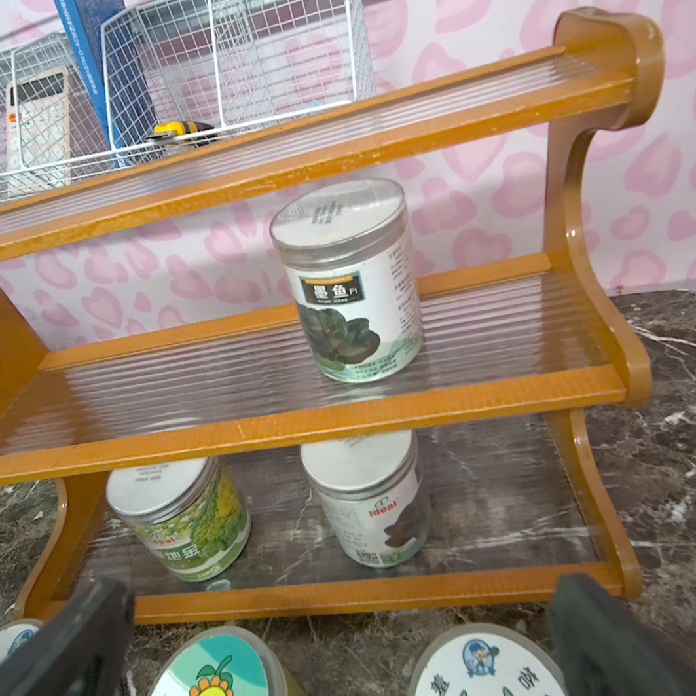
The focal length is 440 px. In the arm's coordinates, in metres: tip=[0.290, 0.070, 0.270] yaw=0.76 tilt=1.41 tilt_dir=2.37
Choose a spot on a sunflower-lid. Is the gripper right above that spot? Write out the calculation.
Sunflower-lid: pixel (213, 693)
Spot straight below the gripper: below the image
Offset right in the image ≈ -0.118 m
Offset up in the image ≈ 0.049 m
Image right, in the arm's axes = (cos(yaw), sin(yaw)) = (cos(0.76), sin(0.76)) = (0.725, 0.689)
Image up, in the arm's axes = (-sin(yaw), cos(yaw)) = (-0.689, 0.725)
Move = offset right × image right + offset up × image up = -0.118 × (0.725, 0.689) + 0.049 × (-0.689, 0.725) = (-0.119, -0.046) m
New position = tip + move = (0.290, 0.070) + (-0.119, -0.046) = (0.171, 0.024) m
Length of the move = √((-0.119)² + (-0.046)²) = 0.128 m
Lined up (within 0.02 m)? 0.128 ≥ 0.02, so no
